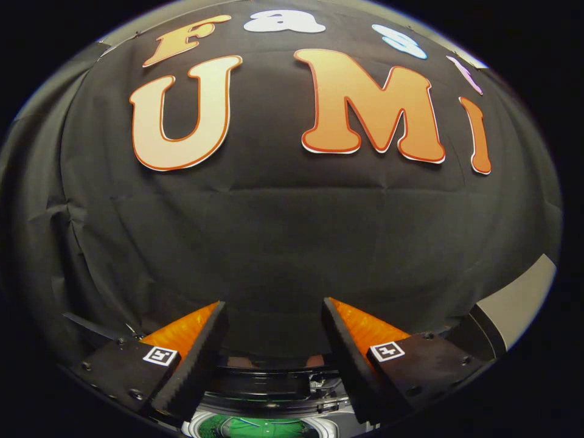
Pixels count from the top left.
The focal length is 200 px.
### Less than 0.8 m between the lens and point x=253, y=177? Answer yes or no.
yes

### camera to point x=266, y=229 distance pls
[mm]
441 mm

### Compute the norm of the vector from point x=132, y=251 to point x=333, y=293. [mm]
630 mm

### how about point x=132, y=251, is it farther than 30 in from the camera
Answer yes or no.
no

